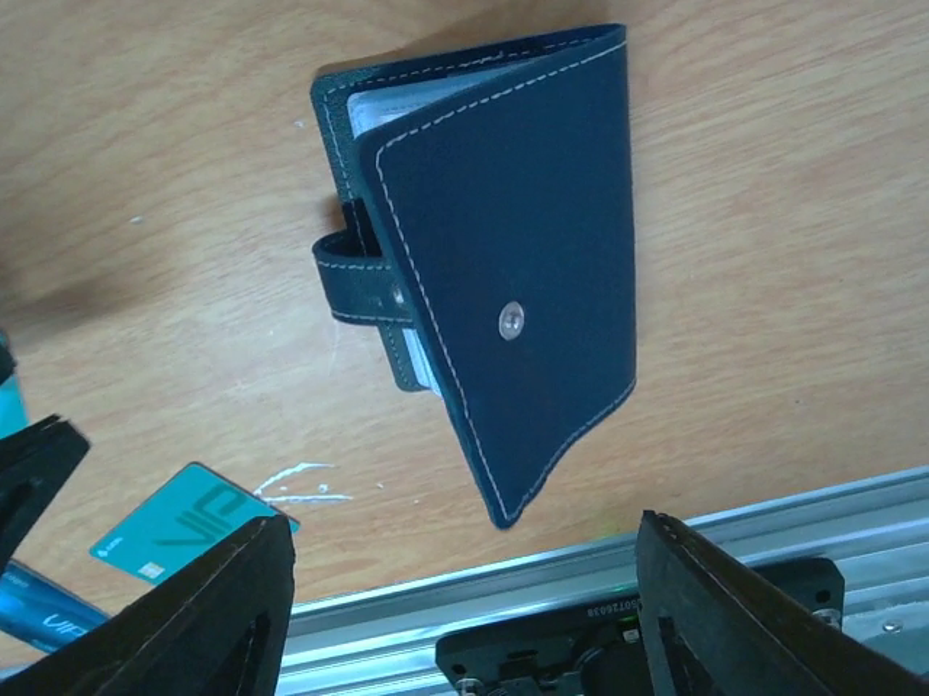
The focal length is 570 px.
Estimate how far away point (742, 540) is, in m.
0.26
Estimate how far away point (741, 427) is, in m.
0.22
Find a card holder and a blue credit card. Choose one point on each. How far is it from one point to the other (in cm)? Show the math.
Card holder: pixel (482, 160), depth ≈ 11.6 cm
Blue credit card: pixel (198, 508), depth ≈ 23.5 cm
Difference in the image plane ≈ 15.5 cm
Depth difference = 23.5 - 11.6 = 11.9 cm
Total distance = √(difference in the image plane² + depth difference²) = √(15.5² + 11.9²) = 19.5 cm
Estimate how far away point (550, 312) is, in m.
0.14
